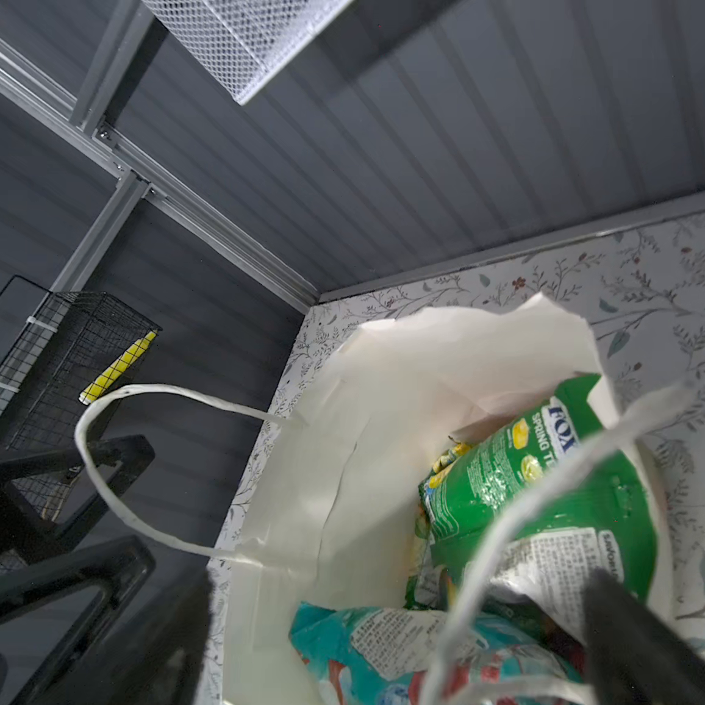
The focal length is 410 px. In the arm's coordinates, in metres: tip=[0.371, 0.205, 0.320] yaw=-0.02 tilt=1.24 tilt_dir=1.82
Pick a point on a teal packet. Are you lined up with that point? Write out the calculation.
Teal packet: pixel (370, 666)
Spot straight below the gripper: (669, 668)
Error right in the picture ≈ -0.096 m
Error up in the picture ≈ -0.004 m
Picture right, in the arm's axes = (cos(yaw), sin(yaw)) = (cos(-0.02), sin(-0.02)) = (1.000, -0.020)
Picture up, in the arm's axes = (-sin(yaw), cos(yaw)) = (0.020, 1.000)
Move = error right × picture right + error up × picture up = -0.096 × (1.000, -0.020) + (-0.004) × (0.020, 1.000) = (-0.096, -0.002) m
New position = tip + move = (0.371, 0.205) + (-0.096, -0.002) = (0.275, 0.203) m
Length of the move = √((-0.096)² + (-0.002)²) = 0.096 m
Lined up (within 0.02 m)? 0.096 ≥ 0.02, so no
